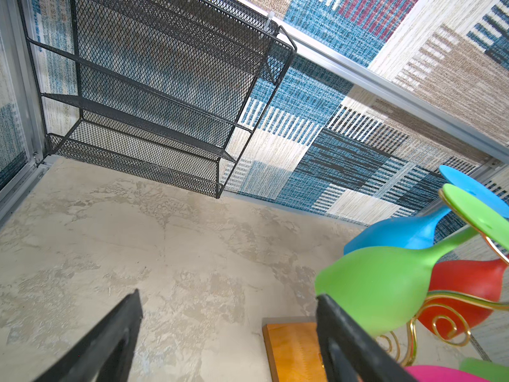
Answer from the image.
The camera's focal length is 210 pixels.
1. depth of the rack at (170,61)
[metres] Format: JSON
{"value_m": 0.424}
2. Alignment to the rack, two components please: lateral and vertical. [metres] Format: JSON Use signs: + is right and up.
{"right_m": -0.106, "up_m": 0.102}
